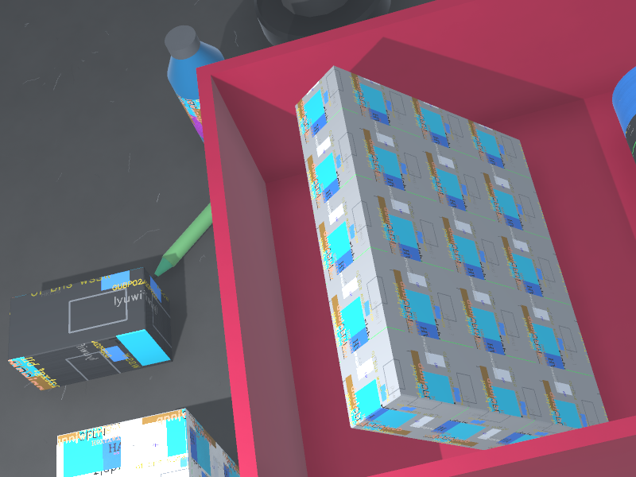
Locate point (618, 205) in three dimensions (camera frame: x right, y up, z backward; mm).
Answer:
(264, 29, -939)

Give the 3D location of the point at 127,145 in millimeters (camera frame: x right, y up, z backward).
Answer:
(-198, 97, -1116)

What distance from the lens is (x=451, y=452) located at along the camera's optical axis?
33.85 inches

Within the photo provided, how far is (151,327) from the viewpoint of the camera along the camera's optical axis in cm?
93.1

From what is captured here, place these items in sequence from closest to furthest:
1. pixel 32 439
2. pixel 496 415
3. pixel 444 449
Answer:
pixel 496 415 < pixel 444 449 < pixel 32 439

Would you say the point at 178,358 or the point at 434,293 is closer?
the point at 434,293

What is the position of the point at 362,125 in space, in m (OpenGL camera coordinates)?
(0.034, 0.087, -0.821)

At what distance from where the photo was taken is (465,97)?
0.98 m

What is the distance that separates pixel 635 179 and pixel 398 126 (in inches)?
9.47

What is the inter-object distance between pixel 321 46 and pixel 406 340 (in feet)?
0.97

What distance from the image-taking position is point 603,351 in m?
0.87

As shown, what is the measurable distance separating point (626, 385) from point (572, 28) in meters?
0.31

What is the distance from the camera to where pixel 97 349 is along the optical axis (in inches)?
36.72

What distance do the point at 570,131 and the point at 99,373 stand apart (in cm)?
48.5

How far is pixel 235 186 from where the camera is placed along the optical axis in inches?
35.03

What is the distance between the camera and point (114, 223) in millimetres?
1067

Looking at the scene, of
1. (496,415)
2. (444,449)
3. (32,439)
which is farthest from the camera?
(32,439)

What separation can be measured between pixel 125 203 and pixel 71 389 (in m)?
0.20

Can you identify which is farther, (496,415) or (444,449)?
(444,449)

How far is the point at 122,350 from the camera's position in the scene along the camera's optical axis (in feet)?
3.08

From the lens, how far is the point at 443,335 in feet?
2.44

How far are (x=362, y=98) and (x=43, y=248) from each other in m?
0.41
